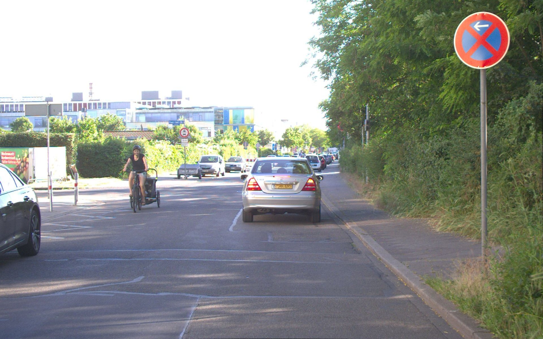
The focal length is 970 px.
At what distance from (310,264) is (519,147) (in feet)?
15.6

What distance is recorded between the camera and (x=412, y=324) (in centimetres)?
872

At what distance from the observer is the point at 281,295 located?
34.4ft

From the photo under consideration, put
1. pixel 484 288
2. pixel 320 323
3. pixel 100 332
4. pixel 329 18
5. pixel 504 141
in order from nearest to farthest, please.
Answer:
pixel 100 332, pixel 320 323, pixel 484 288, pixel 504 141, pixel 329 18

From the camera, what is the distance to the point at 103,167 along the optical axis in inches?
2249

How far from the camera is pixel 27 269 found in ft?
42.5

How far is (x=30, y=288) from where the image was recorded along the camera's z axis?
10.9m

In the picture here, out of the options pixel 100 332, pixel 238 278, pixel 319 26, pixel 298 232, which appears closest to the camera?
pixel 100 332

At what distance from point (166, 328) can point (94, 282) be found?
3.15 meters

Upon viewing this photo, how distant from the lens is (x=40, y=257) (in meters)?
14.3

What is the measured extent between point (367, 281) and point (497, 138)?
642 cm

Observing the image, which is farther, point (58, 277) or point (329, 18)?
point (329, 18)

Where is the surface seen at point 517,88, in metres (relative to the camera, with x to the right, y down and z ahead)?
(4.35, -1.35, 16.96)

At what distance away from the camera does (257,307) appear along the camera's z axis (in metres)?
9.64

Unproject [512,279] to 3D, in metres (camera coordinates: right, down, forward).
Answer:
(2.15, 0.99, 8.57)

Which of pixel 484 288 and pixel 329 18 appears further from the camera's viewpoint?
pixel 329 18

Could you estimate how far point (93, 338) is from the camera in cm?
794

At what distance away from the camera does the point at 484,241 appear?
1514 cm

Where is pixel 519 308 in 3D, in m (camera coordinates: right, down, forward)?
(2.06, 1.17, 7.99)

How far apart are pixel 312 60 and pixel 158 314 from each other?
21916 mm

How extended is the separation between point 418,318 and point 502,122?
31.6 feet

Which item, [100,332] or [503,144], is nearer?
[100,332]

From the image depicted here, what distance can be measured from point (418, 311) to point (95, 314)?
10.3 ft
